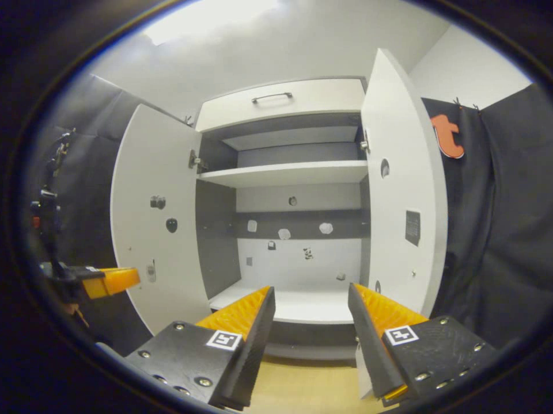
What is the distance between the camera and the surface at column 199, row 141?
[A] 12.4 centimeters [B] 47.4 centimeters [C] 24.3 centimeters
B
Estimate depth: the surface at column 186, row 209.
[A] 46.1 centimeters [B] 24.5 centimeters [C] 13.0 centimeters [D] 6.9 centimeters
A
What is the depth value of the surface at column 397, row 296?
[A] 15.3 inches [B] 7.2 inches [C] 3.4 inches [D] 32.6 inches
B
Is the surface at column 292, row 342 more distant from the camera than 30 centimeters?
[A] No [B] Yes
B
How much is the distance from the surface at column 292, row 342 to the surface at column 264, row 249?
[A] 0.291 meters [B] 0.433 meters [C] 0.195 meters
B
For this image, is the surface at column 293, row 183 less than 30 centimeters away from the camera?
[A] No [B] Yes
A
